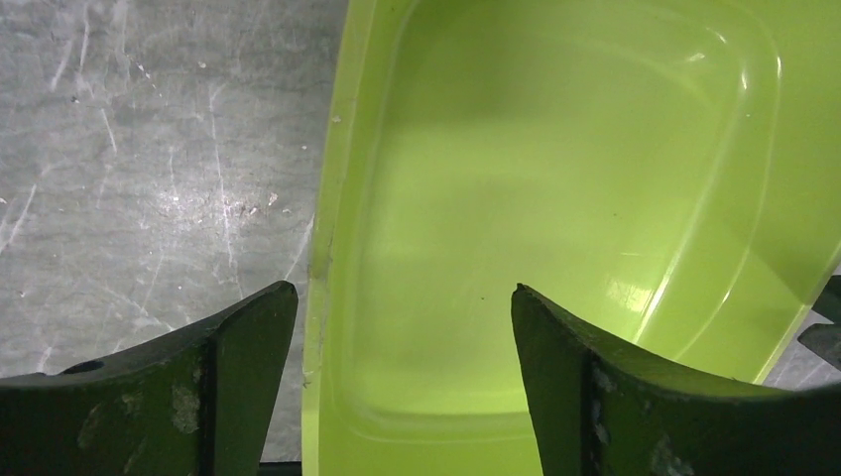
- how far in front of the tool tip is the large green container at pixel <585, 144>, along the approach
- around 13.1 centimeters
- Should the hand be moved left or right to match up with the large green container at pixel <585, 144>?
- right
